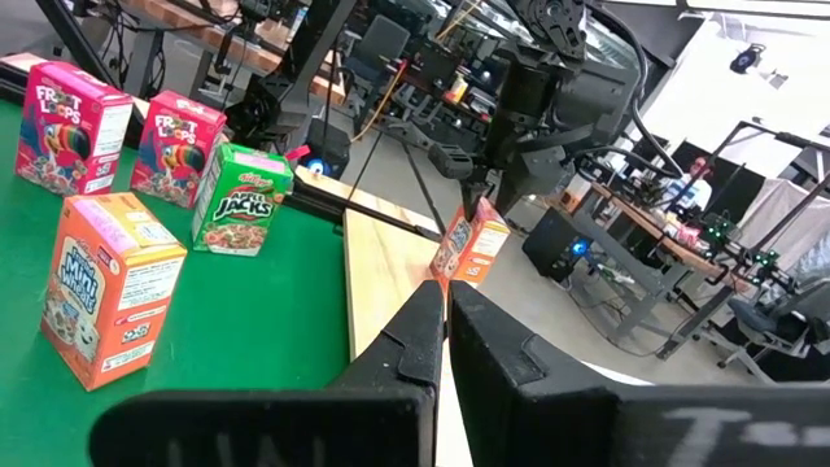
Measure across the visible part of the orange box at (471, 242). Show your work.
Actual size ≈ 11.3 cm
Edges: (451, 280), (492, 206)
Size in the image = √((492 - 451)² + (280 - 206)²) = 85 px
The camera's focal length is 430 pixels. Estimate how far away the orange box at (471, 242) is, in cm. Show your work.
Depth = focal length · actual size / size in the image = 430 · 11.3 / 85 = 57.2 cm
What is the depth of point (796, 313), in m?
3.10
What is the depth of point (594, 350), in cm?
267.7
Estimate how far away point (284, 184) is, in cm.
47.0
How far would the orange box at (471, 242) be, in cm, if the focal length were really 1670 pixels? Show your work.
Depth = focal length · actual size / size in the image = 1670 · 11.3 / 85 = 222.0 cm
